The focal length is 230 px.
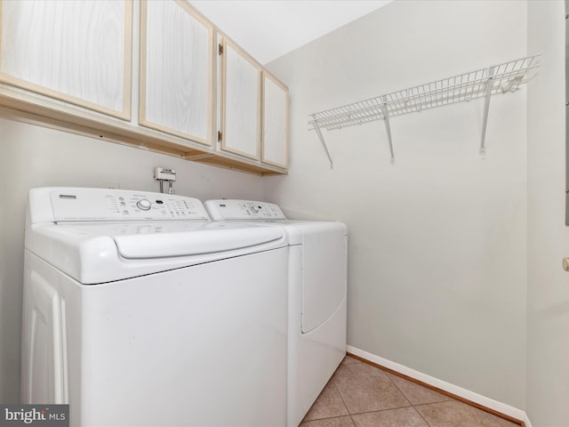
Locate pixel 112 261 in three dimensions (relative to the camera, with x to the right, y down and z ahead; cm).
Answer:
(-37, 10, 50)

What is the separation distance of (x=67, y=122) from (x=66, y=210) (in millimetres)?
514

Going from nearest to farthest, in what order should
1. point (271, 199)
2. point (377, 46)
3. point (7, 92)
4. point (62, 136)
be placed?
point (7, 92), point (62, 136), point (377, 46), point (271, 199)

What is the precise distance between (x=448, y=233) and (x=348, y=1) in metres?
1.72

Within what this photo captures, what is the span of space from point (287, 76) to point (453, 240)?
1.92m

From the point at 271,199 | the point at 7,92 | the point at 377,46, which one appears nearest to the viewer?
the point at 7,92

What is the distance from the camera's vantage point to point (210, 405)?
0.72m

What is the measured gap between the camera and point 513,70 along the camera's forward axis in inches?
46.3

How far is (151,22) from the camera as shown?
116cm

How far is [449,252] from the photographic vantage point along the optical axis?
56.0 inches

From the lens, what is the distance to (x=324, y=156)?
1.95 m

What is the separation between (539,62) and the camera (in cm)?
111

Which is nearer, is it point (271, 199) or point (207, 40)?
point (207, 40)

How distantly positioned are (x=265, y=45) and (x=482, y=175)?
1.98 metres

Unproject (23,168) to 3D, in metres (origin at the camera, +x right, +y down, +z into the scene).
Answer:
(-1.16, -0.20, 1.04)

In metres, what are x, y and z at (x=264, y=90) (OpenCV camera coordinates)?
(-0.16, -0.98, 1.87)

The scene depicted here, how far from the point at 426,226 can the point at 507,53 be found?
102 cm

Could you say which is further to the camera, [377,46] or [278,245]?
[377,46]

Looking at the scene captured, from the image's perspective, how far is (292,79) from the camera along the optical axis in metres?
2.17

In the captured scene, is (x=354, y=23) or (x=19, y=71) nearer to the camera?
(x=19, y=71)

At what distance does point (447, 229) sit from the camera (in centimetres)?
143

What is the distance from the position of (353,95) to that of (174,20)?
1.26m

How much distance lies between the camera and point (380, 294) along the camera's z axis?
1.67 metres
